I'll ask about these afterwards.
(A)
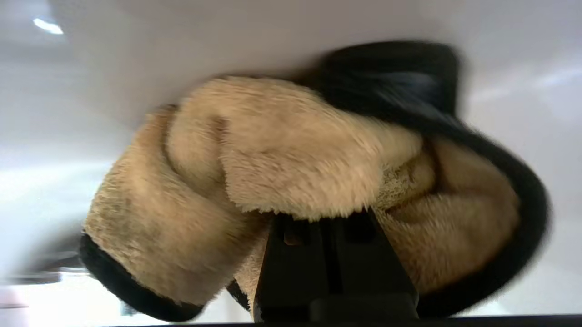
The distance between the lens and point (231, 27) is 10 cm.
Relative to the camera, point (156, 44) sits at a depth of 11 cm.
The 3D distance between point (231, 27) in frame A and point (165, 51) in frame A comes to 3 cm.
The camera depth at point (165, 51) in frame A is 11 cm.
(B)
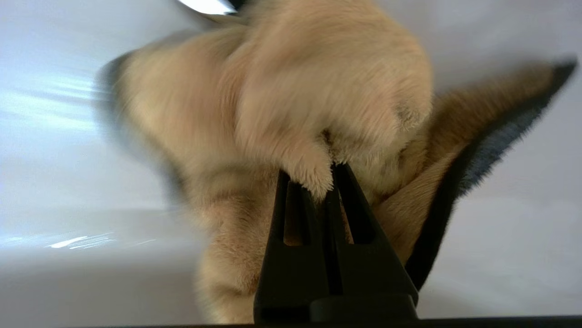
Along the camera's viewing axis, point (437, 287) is 18 cm out.
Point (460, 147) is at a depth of 13 cm.
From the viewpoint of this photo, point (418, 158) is 13 cm away.
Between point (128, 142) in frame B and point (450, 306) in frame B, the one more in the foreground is point (128, 142) in frame B.
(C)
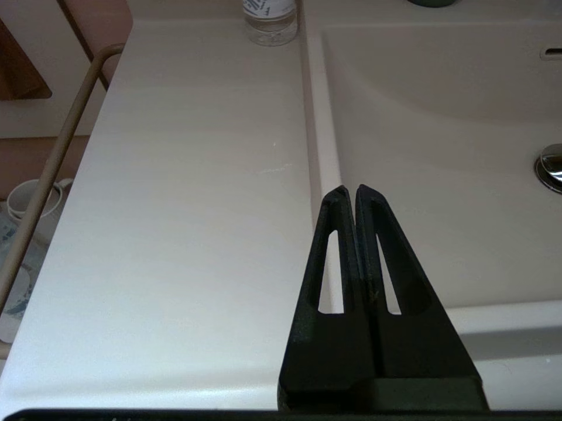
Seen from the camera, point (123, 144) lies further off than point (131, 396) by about 18 cm.
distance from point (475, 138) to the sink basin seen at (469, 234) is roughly 15 cm
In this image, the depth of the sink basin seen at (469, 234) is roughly 38 cm.
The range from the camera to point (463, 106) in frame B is 13 cm.
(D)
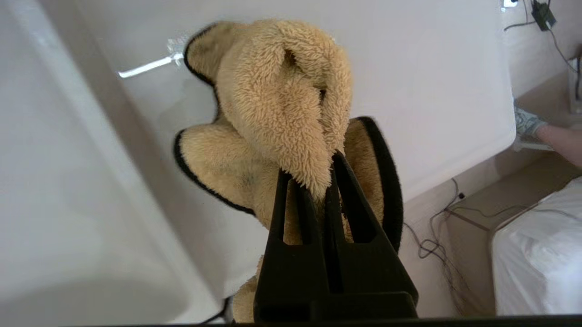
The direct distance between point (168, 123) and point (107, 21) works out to 9 cm.
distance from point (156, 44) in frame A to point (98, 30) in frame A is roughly 2 cm
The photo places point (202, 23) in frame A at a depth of 10 cm.
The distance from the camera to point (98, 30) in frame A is 10 cm.
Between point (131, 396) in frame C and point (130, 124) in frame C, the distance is 33 cm.
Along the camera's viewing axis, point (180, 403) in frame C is 29 cm out.
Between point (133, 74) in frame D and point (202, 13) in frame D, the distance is 8 cm.
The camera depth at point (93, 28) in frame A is 10 cm.
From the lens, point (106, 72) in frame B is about 13 cm away.
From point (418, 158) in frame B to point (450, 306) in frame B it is 11 cm.
